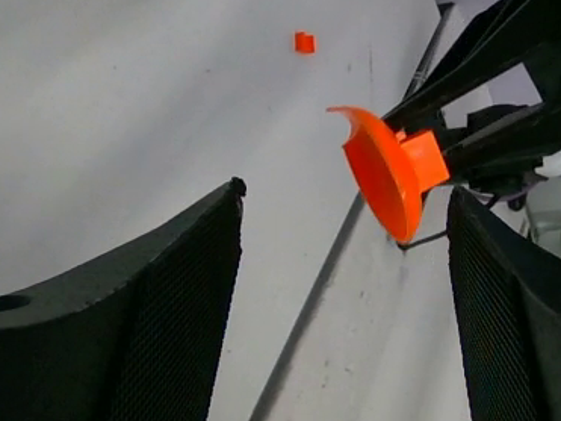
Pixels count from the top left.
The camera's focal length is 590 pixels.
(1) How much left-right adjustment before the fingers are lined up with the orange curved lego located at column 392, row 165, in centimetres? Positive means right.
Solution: +1.3
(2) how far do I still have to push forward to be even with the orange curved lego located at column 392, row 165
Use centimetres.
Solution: 1.6
